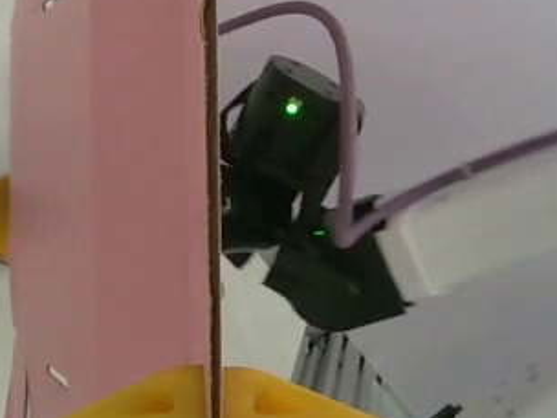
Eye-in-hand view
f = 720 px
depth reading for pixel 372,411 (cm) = 76
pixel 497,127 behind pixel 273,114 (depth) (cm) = 31
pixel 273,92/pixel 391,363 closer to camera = pixel 273,92
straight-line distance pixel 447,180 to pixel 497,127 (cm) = 31
